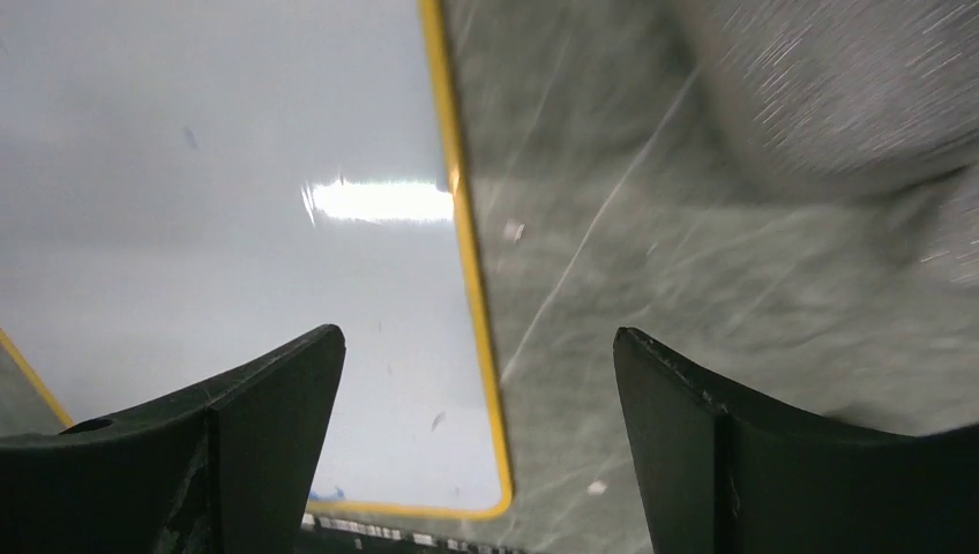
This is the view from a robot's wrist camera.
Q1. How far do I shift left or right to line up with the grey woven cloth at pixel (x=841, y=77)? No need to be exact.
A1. right 11 centimetres

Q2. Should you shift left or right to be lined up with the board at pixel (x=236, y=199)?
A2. left

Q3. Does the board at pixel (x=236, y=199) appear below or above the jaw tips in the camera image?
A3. above

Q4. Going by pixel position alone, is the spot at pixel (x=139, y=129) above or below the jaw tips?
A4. above

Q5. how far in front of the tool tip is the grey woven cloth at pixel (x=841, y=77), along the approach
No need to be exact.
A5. 6 centimetres

